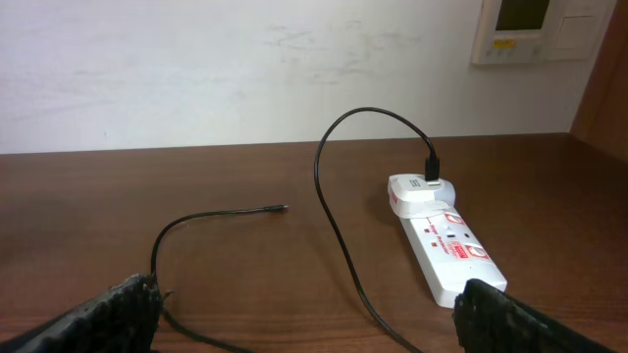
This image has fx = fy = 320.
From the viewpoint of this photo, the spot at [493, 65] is 57.8 cm away.
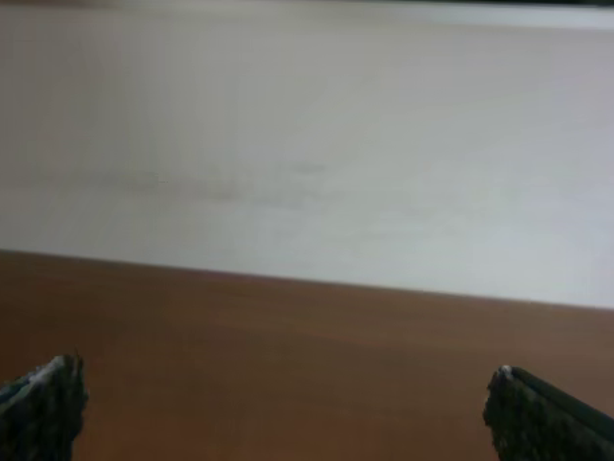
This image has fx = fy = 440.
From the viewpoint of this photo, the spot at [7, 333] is 47.5 cm away.
